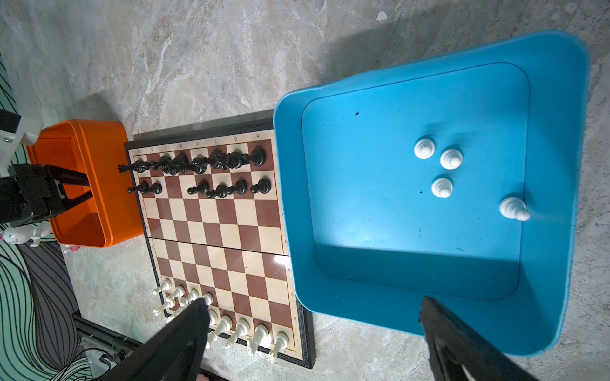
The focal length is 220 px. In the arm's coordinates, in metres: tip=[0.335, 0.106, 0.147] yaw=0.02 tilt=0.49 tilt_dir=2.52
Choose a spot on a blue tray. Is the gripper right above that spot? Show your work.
Blue tray: at (384, 243)
Where the gripper would land: (364, 216)
Error right in the picture ~ 0.021 m
Error up in the picture ~ -0.024 m
Picture right, in the arm's axes = (cos(yaw), sin(yaw)) = (cos(0.02), sin(0.02)) = (1.000, 0.020)
Picture up, in the arm's axes = (-sin(yaw), cos(yaw)) = (-0.020, 1.000)
Move = error right * picture right + error up * picture up = 0.021 * (1.000, 0.020) + (-0.024) * (-0.020, 1.000) = (0.021, -0.024) m
Target = tip + move = (0.335, 0.106) + (0.021, -0.024) = (0.356, 0.082) m
Length of the move = sqrt(0.021**2 + (-0.024)**2) = 0.032 m
Lined up (within 0.02 m)? 0.032 >= 0.02, so no
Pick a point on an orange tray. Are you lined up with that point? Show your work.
Orange tray: at (81, 146)
Where the gripper would land: (364, 216)
Error right in the picture ~ -0.386 m
Error up in the picture ~ 0.067 m
Picture right, in the arm's axes = (cos(yaw), sin(yaw)) = (cos(0.02), sin(0.02)) = (1.000, 0.020)
Picture up, in the arm's axes = (-sin(yaw), cos(yaw)) = (-0.020, 1.000)
Move = error right * picture right + error up * picture up = -0.386 * (1.000, 0.020) + 0.067 * (-0.020, 1.000) = (-0.387, 0.059) m
Target = tip + move = (0.335, 0.106) + (-0.387, 0.059) = (-0.052, 0.165) m
Length of the move = sqrt((-0.387)**2 + 0.059**2) = 0.391 m
Lined up (within 0.02 m)? 0.391 >= 0.02, so no
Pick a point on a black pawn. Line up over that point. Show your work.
Black pawn: at (263, 187)
Where the gripper would land: (364, 216)
Error right in the picture ~ -0.105 m
Error up in the picture ~ 0.025 m
Picture right, in the arm's axes = (cos(yaw), sin(yaw)) = (cos(0.02), sin(0.02)) = (1.000, 0.020)
Picture up, in the arm's axes = (-sin(yaw), cos(yaw)) = (-0.020, 1.000)
Move = error right * picture right + error up * picture up = -0.105 * (1.000, 0.020) + 0.025 * (-0.020, 1.000) = (-0.105, 0.023) m
Target = tip + move = (0.335, 0.106) + (-0.105, 0.023) = (0.230, 0.129) m
Length of the move = sqrt((-0.105)**2 + 0.023**2) = 0.107 m
Already lined up (within 0.02 m)? 0.107 >= 0.02, so no
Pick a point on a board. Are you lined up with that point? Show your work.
Board: at (214, 241)
Where the gripper would land: (364, 216)
Error right in the picture ~ -0.196 m
Error up in the picture ~ -0.053 m
Picture right, in the arm's axes = (cos(yaw), sin(yaw)) = (cos(0.02), sin(0.02)) = (1.000, 0.020)
Picture up, in the arm's axes = (-sin(yaw), cos(yaw)) = (-0.020, 1.000)
Move = error right * picture right + error up * picture up = -0.196 * (1.000, 0.020) + (-0.053) * (-0.020, 1.000) = (-0.195, -0.057) m
Target = tip + move = (0.335, 0.106) + (-0.195, -0.057) = (0.140, 0.049) m
Length of the move = sqrt((-0.195)**2 + (-0.057)**2) = 0.203 m
Lined up (within 0.02 m)? 0.203 >= 0.02, so no
